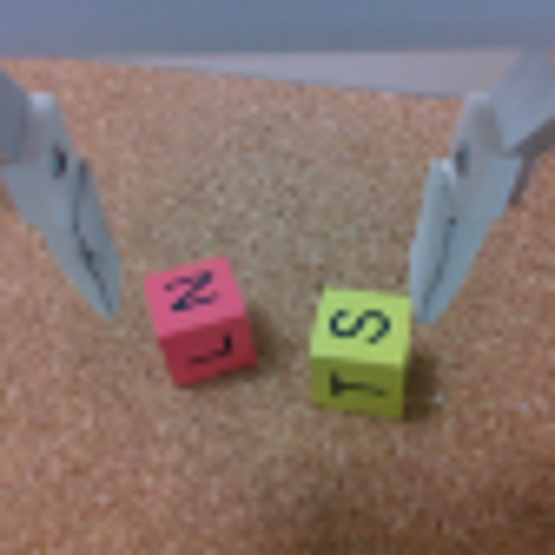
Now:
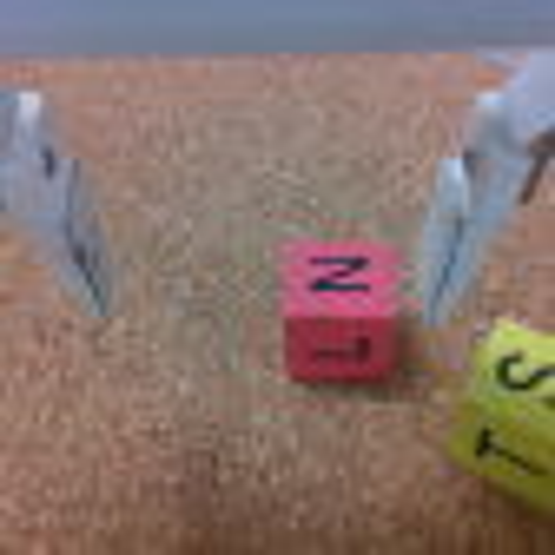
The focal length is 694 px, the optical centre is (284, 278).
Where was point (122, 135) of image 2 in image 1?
out of view
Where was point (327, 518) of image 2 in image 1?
[235, 481]
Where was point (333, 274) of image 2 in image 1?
[186, 288]
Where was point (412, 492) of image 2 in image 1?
[295, 439]
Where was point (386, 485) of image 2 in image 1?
[274, 441]
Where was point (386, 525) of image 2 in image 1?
[282, 470]
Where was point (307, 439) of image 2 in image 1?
[203, 427]
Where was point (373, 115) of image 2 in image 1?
[180, 143]
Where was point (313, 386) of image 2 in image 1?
[196, 384]
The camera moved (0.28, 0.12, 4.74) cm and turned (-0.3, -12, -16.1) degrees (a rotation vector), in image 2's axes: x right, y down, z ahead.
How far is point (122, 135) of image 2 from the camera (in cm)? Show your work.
In image 1: out of view, so can't triangulate
Depth ≈ 33.9 cm
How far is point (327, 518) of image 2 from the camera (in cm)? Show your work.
In image 1: (235, 481)
Lens distortion: small
Without the rotation = (235, 481) rotated by (0.3, 12, 16.1) degrees = (325, 476)
Parallax in y = 476 - 518 = -42 px
Pixels from centre = 476 - 278 = 198 px
Depth = (focal length · move down - pixels from centre · move ahead) / parallax = (694 · 0.12 - 198 · 4.74) / (-42) = (83.28 - 938.52) / (-42) = -855.24 / (-42) = 20.4 cm
